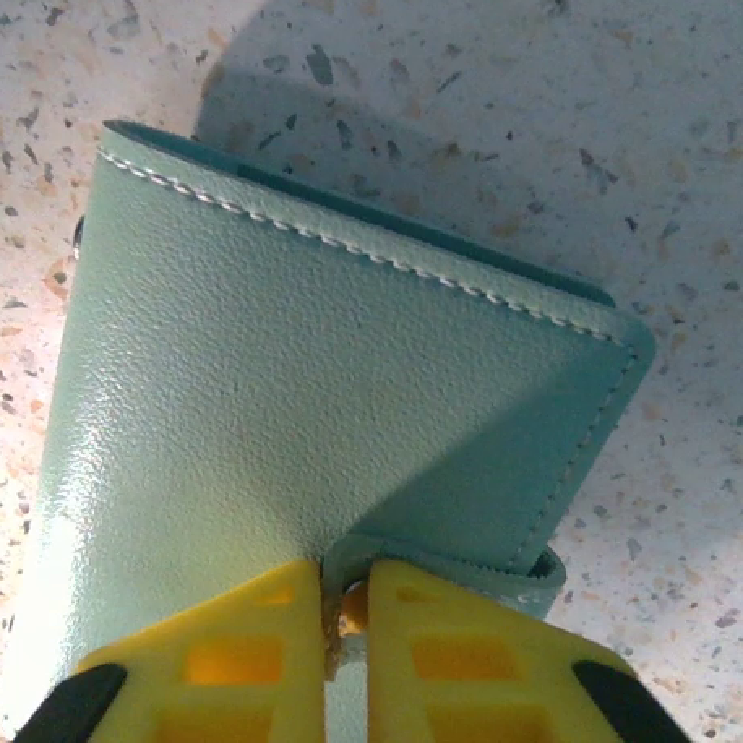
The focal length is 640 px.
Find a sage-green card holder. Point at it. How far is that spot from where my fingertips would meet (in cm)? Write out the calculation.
Where the fingertips would meet: at (346, 596), depth ≈ 9.3 cm
Sage-green card holder: at (304, 373), depth ≈ 8.1 cm
Forward = object depth - fingertip depth = 8.1 - 9.3 = -1.2 cm
Right of the fingertips ≈ -0.6 cm
Down from the fingertips ≈ -3.3 cm
Distance = √(forward² + right² + down²) = √((-1.2)² + (-0.6)² + (-3.3)²) = 3.6 cm
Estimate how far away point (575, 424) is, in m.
0.08
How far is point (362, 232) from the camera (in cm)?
7.5
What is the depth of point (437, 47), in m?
0.08
